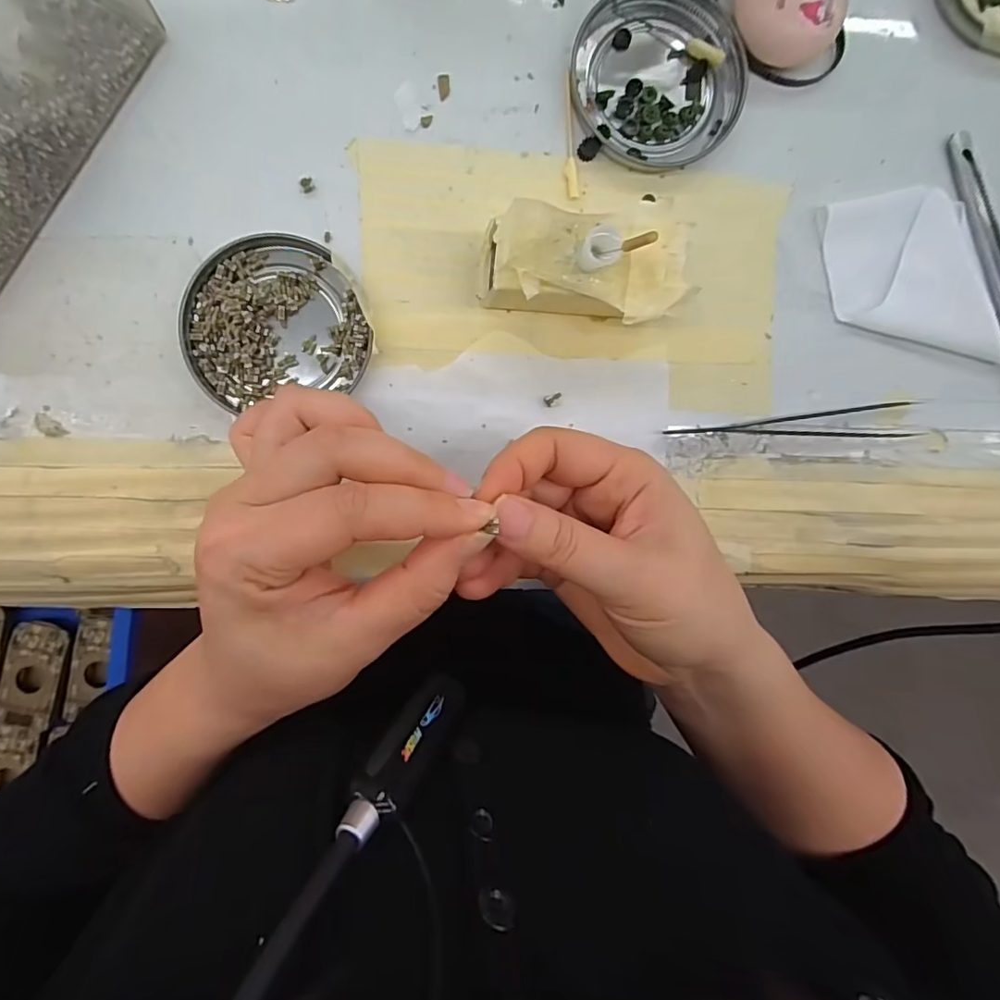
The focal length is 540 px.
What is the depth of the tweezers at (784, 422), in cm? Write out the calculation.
Edges: (661, 432), (919, 434)
Real span parallel to the image plane: about 12.5 cm
Span in pixels = sqrt((919 - 661)^2 + (434 - 432)^2) = 258 px
Distance = focal length * real span / span in pixels = 540 * 12.5 / 258 = 26.2 cm
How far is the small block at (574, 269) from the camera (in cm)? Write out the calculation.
Edges: (487, 268), (692, 289)
Real span parallel to the image plane: about 8.7 cm
Span in pixels = sqrt((692 - 487)^2 + (289 - 268)^2) = 206 px
Distance = focal length * real span / span in pixels = 540 * 8.7 / 206 = 22.8 cm
